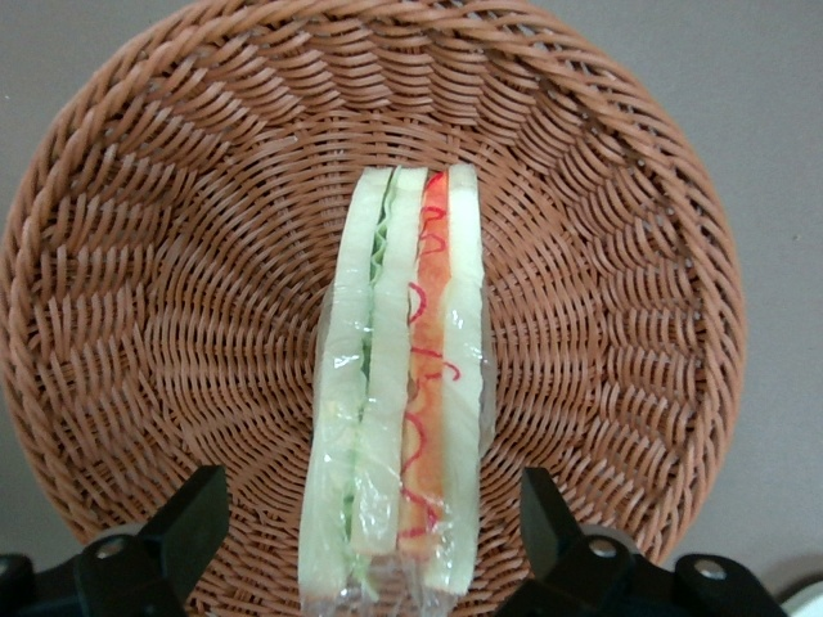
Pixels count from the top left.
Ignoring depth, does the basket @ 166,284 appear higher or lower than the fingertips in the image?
Higher
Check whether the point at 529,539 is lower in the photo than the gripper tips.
Yes
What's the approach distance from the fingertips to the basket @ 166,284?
0.081 metres
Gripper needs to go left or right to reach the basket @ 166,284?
Left
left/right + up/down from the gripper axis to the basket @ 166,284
Left by 0.105 metres; up by 0.054 metres
